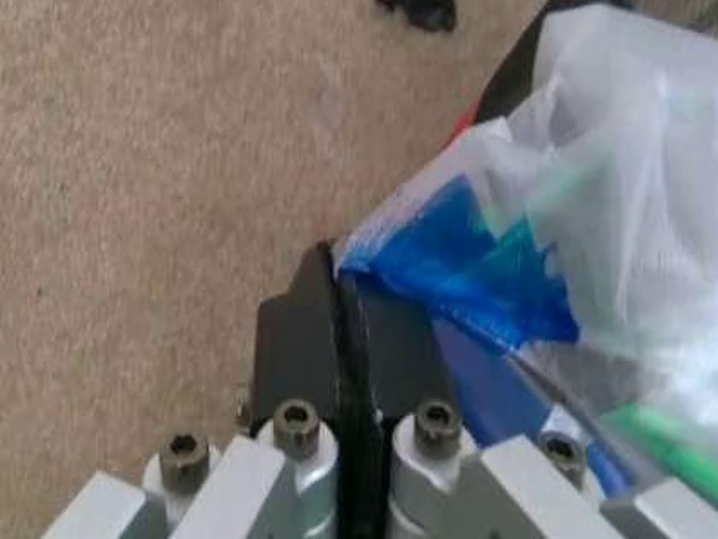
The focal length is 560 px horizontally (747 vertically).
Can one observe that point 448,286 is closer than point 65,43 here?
Yes

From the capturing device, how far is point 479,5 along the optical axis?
48.2 centimetres

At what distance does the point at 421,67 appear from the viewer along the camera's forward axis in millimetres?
453

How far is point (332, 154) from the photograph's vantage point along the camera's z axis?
0.414 meters

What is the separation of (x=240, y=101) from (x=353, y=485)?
33.0 centimetres

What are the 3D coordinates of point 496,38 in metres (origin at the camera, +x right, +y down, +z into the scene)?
(0.112, -0.143, 0.482)

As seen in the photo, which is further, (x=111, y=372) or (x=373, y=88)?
(x=373, y=88)

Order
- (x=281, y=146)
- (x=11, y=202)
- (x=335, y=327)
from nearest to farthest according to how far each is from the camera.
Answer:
(x=335, y=327), (x=11, y=202), (x=281, y=146)

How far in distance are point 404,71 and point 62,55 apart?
0.253 meters

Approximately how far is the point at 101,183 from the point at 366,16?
0.225 m

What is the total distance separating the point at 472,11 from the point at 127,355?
343mm

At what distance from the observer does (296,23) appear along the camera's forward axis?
42.2 cm

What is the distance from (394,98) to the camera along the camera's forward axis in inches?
17.32

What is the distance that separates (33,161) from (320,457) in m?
0.336

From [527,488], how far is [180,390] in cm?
30.6

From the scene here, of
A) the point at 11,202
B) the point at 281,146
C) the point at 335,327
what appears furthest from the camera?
the point at 281,146

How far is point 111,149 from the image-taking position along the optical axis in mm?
360

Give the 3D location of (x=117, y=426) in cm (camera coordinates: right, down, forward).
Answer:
(-15.1, 7.4, 32.9)

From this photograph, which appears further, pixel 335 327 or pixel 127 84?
pixel 127 84

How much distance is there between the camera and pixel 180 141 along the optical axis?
1.238ft

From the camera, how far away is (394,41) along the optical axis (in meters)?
0.448

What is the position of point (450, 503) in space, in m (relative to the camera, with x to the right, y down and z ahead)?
(0.014, 0.027, 0.086)

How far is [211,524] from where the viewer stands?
0.068m
